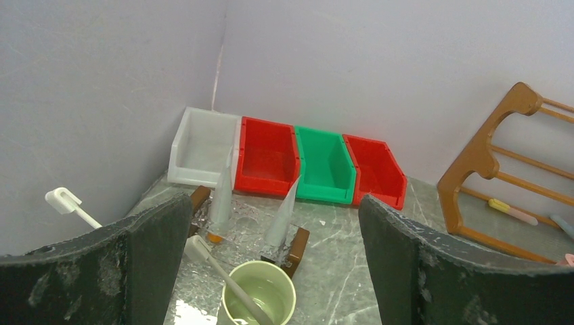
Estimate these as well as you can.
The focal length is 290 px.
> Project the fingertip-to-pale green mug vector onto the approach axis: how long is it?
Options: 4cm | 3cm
4cm
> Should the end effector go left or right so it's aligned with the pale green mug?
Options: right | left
left
